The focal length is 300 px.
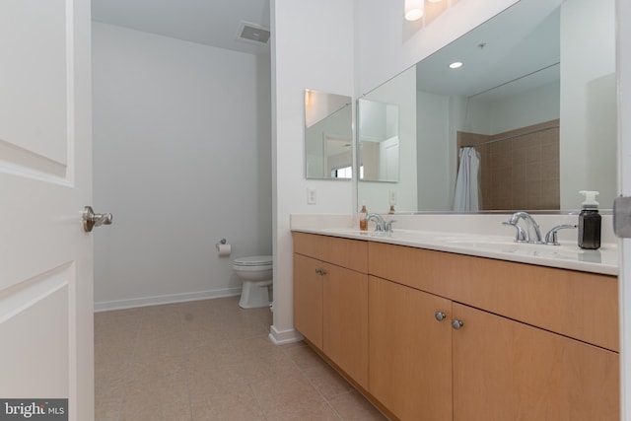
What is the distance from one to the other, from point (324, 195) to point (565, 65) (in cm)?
147

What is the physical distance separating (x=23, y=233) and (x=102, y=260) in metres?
2.83

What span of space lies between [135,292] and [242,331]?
4.31 ft

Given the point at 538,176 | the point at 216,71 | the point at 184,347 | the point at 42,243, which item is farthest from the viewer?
the point at 216,71

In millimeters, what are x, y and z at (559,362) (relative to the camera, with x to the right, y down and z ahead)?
(543, 338, 674)

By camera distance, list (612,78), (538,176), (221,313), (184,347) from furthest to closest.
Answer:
(221,313)
(184,347)
(538,176)
(612,78)

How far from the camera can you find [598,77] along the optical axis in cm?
104

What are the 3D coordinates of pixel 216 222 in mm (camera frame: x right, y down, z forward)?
(-1053, 126, 3217)

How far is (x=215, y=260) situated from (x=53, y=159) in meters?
2.77

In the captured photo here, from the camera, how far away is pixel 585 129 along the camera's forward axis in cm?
108

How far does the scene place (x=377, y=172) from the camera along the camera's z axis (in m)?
2.14

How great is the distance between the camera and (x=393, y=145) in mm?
2018

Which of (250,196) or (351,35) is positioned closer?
(351,35)

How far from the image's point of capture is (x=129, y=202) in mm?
2881

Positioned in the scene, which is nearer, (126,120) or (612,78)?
(612,78)

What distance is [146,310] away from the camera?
2.79 meters

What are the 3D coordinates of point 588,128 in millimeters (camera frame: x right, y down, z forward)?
(967, -290, 1074)

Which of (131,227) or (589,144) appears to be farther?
(131,227)

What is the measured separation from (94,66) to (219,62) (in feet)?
3.70

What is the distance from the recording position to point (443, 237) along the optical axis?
1.46m

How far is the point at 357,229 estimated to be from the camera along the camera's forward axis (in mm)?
2236

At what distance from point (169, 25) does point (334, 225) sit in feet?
8.06

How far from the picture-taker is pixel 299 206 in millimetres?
2160
